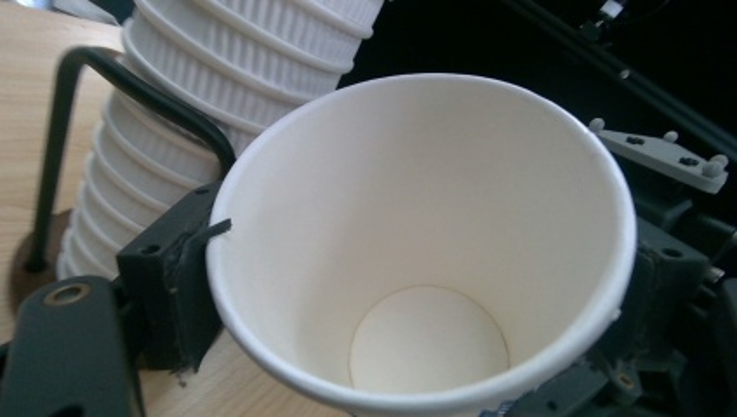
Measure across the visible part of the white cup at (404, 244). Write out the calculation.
Physical span: about 7.8 cm
Edges: (211, 244), (633, 244)
Apparent span = 633 - 211 = 422 px
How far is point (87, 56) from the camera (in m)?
0.12
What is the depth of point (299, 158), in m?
0.10
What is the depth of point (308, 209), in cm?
10.1
